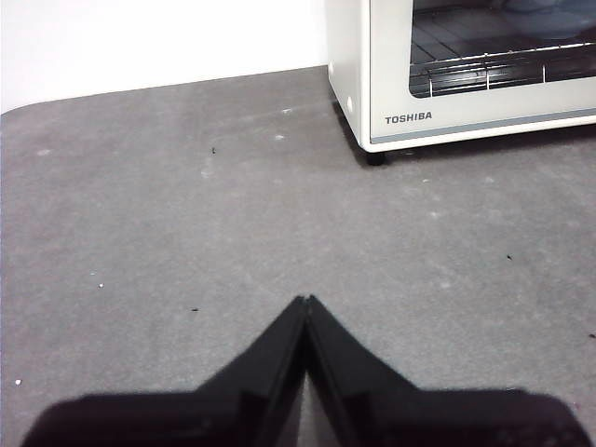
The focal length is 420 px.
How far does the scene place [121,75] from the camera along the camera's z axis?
25.44 inches

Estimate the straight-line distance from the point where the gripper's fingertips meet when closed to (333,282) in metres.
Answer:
0.163

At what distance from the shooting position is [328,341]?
98 mm

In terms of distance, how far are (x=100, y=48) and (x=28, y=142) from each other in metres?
0.188

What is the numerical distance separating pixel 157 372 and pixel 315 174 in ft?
0.755

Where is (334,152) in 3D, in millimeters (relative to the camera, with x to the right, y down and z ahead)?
(31, -75, 438)

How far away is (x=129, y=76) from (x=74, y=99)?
3.53 inches

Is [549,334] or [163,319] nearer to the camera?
[549,334]

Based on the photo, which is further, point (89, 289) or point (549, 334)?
point (89, 289)

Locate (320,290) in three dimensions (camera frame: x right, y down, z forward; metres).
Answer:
(0.011, 0.044, 0.280)

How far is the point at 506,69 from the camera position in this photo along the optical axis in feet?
1.164

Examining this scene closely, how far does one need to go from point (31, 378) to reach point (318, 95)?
45.6 centimetres

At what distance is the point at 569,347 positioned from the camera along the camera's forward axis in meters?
0.230

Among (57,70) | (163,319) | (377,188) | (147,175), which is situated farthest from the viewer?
(57,70)

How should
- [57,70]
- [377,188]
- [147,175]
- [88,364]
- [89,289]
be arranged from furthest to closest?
[57,70]
[147,175]
[377,188]
[89,289]
[88,364]

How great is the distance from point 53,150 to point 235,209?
279 millimetres

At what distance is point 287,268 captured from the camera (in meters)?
0.300

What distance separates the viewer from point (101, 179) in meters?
0.433

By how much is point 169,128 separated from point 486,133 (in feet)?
1.190

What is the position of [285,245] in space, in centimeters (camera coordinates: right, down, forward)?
(-1.5, 1.6, 32.2)

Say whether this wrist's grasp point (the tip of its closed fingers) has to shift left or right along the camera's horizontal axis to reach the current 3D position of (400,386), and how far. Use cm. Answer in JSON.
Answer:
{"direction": "right", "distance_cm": 1.7}

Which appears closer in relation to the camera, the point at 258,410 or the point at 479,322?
the point at 258,410

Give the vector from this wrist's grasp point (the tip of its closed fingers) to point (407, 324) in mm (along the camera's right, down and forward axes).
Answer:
(60, 30, 128)

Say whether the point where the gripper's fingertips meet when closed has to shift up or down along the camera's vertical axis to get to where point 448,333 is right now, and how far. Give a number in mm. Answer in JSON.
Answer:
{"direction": "down", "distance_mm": 34}

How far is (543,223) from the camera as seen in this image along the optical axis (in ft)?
1.040

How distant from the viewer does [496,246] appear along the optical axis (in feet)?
0.985

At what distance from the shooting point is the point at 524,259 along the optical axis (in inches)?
11.31
